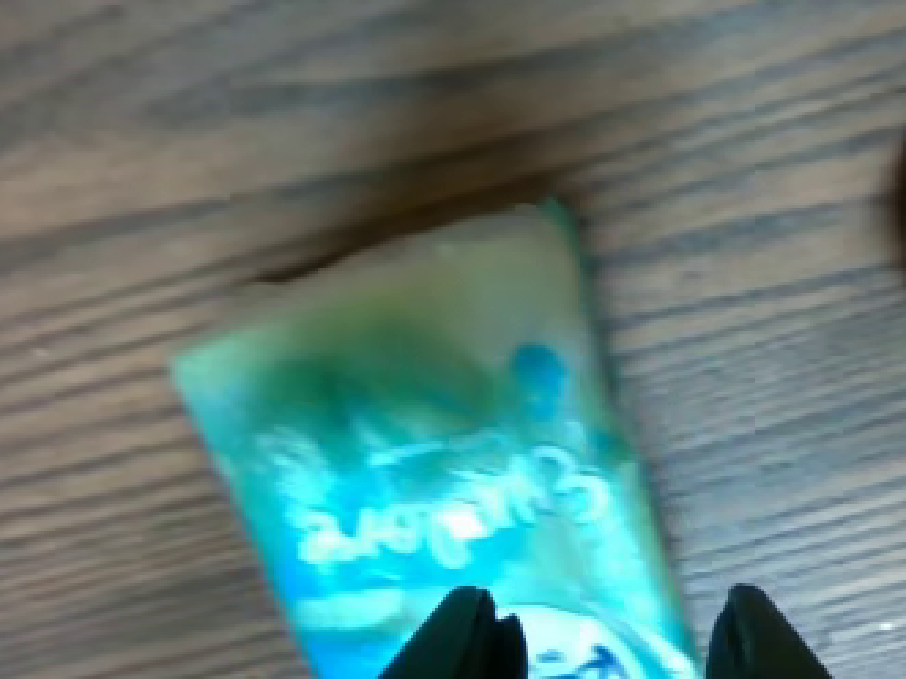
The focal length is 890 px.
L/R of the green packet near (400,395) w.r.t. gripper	left
